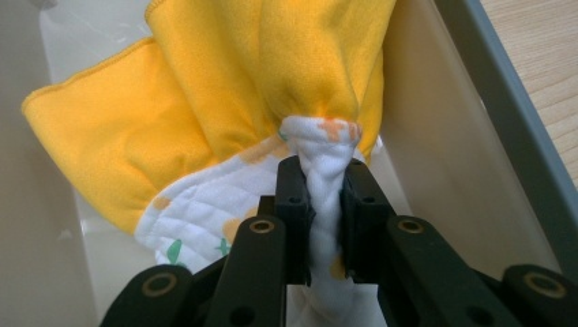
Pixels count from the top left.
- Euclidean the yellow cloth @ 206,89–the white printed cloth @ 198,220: 5.2 centimeters
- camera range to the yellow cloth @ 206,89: 12.0 centimeters
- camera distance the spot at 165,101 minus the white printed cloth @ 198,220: 2.5 centimeters
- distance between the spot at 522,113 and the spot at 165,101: 13.5 centimeters
